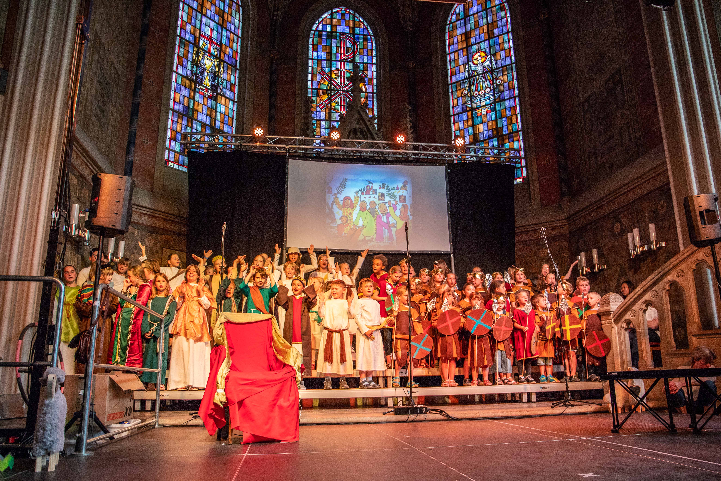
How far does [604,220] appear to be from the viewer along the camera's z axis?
39.3 feet

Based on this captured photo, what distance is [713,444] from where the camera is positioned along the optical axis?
3539mm

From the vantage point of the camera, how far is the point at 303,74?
16.8 metres

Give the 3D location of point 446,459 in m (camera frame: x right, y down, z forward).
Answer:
(0.55, 1.41, 3.23)

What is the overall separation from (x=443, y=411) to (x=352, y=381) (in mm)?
2820

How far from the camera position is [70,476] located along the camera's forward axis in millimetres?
2846

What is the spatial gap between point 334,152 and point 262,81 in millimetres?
4440

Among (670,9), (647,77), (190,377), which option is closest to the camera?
(190,377)

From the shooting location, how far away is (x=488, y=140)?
51.2 feet

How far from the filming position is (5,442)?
3.48 meters

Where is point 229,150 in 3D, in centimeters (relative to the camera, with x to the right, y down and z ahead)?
(-342, -235, 1314)

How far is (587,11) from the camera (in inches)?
517

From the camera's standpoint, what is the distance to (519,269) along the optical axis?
10094 mm

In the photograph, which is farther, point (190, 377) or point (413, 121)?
point (413, 121)

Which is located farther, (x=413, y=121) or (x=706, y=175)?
(x=413, y=121)

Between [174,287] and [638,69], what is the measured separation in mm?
10871

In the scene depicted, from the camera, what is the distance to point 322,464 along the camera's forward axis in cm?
318

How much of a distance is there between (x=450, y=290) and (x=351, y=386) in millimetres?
2263

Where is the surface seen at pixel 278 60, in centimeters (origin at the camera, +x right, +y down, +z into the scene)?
(-272, -596, 1666)

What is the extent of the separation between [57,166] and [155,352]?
2.79 m

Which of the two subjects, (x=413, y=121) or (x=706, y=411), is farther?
(x=413, y=121)

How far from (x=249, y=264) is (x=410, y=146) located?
6.21 m

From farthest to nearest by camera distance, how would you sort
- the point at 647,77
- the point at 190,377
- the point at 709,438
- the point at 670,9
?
the point at 647,77 > the point at 670,9 > the point at 190,377 > the point at 709,438
